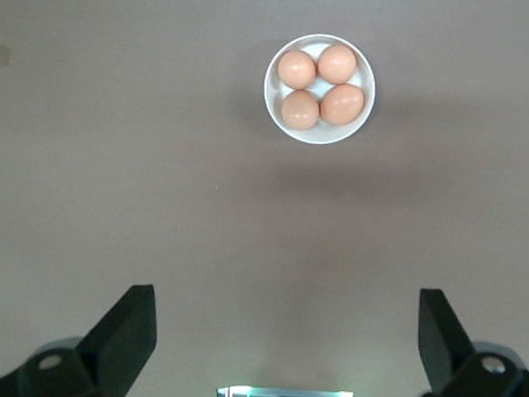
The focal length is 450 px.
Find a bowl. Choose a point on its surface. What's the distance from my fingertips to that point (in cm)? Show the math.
Where the fingertips would meet: pixel (291, 297), depth ≈ 16.4 cm
Bowl: pixel (324, 132), depth ≈ 50.6 cm
Ahead = object depth - fingertip depth = 50.6 - 16.4 = 34.2 cm
Right of the fingertips ≈ 1.5 cm
Down from the fingertips ≈ -6.1 cm
Distance = sqrt(ahead^2 + right^2 + down^2) = sqrt(34.2^2 + 1.5^2 + (-6.1)^2) = 34.8 cm
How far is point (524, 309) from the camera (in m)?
0.60
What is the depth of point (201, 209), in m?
0.57
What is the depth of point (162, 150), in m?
0.56
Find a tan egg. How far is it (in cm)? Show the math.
Location: (342, 103)
Opposite edges: (320, 104), (363, 104)
Span in the image = 363 - 320 = 43 px
Real span ≈ 4.7 cm
Depth = focal length * real span / span in the image = 450 * 4.7 / 43 = 49.2 cm
